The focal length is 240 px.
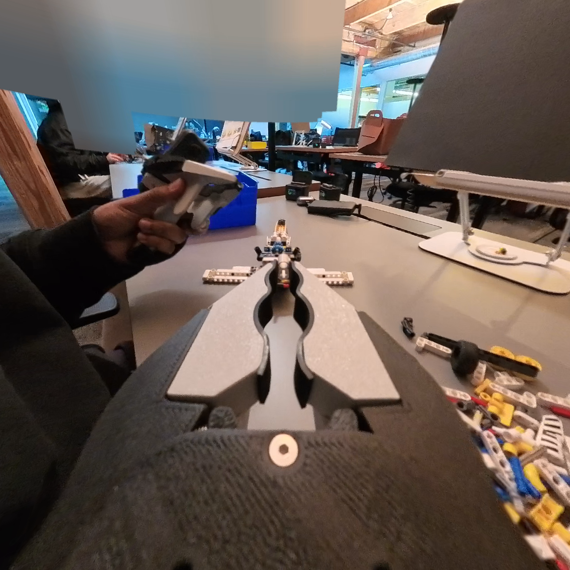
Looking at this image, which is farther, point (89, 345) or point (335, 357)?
point (89, 345)

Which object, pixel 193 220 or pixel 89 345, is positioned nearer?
pixel 193 220

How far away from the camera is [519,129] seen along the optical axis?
344mm

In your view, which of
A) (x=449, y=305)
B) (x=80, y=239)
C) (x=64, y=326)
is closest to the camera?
(x=64, y=326)

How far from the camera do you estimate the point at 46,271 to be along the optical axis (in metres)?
0.255

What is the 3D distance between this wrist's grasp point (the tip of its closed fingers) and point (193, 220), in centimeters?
18.0

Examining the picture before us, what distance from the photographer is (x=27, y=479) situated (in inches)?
5.12

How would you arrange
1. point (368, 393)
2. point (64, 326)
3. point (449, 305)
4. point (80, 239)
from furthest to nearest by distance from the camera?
point (449, 305) → point (80, 239) → point (64, 326) → point (368, 393)

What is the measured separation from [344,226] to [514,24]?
0.400m

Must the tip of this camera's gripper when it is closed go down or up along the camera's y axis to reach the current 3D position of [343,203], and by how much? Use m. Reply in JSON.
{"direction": "up", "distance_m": 0.220}

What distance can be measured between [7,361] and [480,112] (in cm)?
65.2

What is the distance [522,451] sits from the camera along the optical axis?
6.71 inches

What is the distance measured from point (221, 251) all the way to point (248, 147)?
441.6 centimetres

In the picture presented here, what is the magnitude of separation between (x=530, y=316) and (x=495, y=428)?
0.691 ft

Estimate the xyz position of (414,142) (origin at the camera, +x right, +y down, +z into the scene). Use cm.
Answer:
(25.2, -27.6, 46.4)

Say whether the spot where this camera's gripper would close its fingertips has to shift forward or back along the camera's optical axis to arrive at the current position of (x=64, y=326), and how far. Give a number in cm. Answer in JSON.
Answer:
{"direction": "forward", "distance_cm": 8.1}

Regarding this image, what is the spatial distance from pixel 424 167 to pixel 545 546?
49.1cm

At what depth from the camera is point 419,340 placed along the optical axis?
259 millimetres

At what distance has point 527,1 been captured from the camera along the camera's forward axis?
35.4 cm

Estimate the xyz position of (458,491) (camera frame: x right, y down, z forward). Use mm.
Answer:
(32, 38, 45)

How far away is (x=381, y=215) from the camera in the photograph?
2.291 feet

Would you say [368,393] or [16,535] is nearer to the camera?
[368,393]

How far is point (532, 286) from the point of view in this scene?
0.361 m

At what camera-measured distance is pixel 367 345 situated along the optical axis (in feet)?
0.260

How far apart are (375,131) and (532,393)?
2.388m

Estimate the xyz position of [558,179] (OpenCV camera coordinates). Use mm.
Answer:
(353, -136, 309)

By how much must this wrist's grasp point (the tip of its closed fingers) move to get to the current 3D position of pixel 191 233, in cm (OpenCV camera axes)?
(-12.0, -5.2, 15.5)
